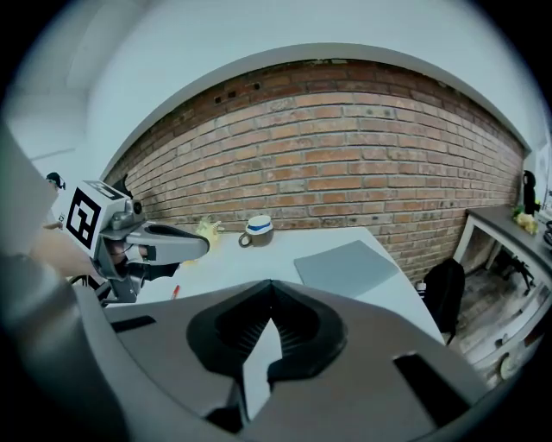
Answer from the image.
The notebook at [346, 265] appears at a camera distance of 11.6in.
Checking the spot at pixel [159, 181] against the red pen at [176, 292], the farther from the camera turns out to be the spot at pixel [159, 181].
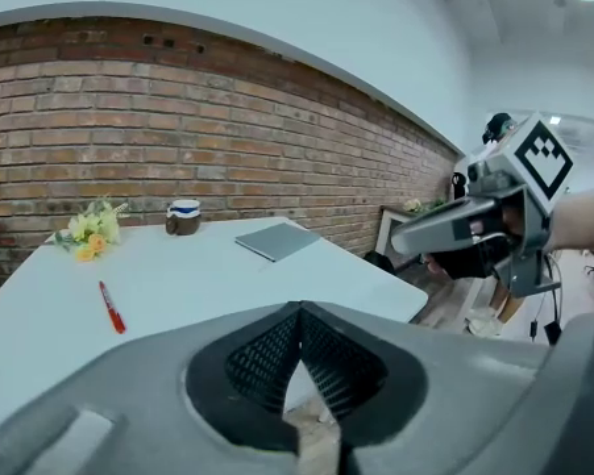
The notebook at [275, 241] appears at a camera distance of 22.3in.
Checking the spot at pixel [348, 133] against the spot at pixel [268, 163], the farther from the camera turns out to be the spot at pixel [348, 133].
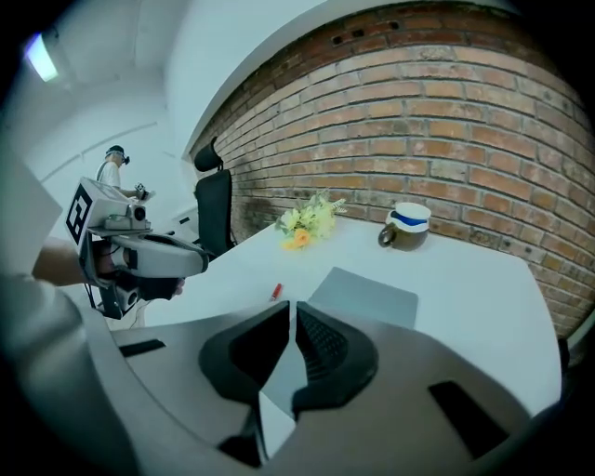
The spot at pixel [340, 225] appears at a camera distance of 16.4in.
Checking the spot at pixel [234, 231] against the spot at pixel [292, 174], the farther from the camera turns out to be the spot at pixel [234, 231].
